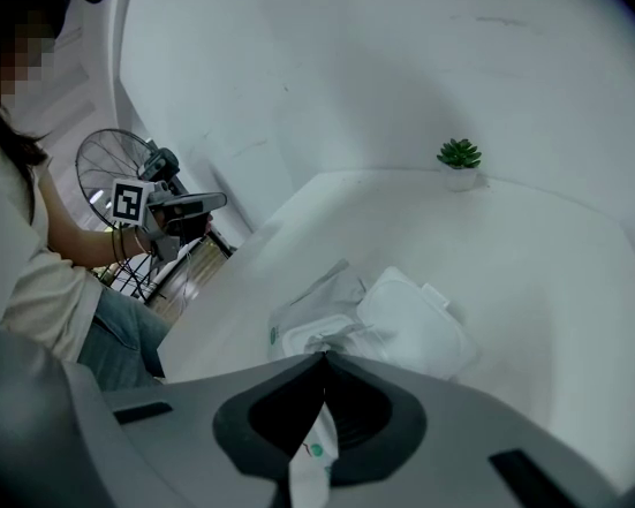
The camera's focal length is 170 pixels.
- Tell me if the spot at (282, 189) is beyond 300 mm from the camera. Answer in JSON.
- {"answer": true}
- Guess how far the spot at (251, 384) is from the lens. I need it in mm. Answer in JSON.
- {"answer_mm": 64}
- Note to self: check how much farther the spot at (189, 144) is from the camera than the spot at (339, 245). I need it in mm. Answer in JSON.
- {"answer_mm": 556}
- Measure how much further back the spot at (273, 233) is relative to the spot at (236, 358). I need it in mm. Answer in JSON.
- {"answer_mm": 165}
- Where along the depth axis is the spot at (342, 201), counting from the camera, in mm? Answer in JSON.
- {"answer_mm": 344}
